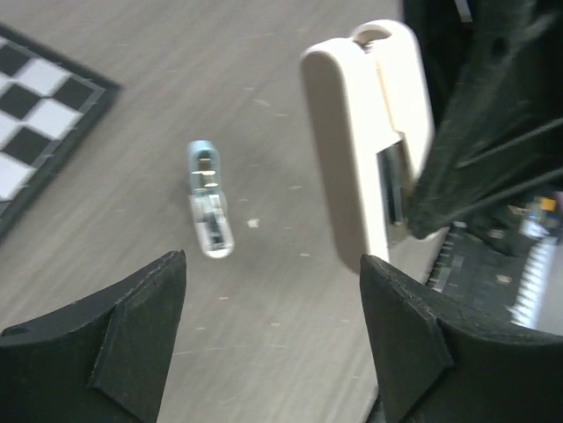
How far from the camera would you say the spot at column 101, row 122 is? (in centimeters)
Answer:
Roughly 39.3 centimeters.
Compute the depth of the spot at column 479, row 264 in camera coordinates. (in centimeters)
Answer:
Roughly 44.3 centimeters.
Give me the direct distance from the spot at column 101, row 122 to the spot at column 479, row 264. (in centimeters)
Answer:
Roughly 45.0 centimeters.
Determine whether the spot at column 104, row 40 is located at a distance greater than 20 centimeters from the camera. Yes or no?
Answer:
Yes.
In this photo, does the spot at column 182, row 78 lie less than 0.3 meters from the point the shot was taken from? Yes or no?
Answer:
No.
